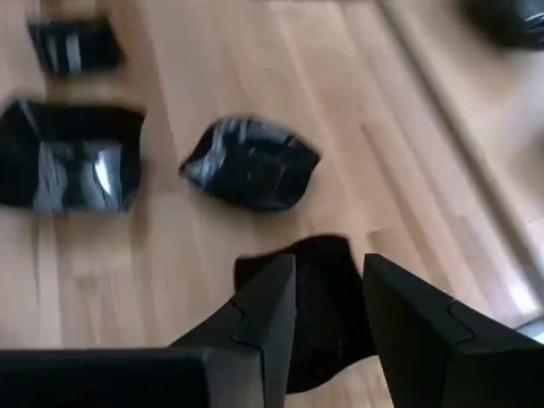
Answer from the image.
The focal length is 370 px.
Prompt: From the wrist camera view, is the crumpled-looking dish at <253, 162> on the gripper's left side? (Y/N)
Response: Y

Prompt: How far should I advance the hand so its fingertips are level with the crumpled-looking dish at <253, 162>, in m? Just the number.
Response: 0.179

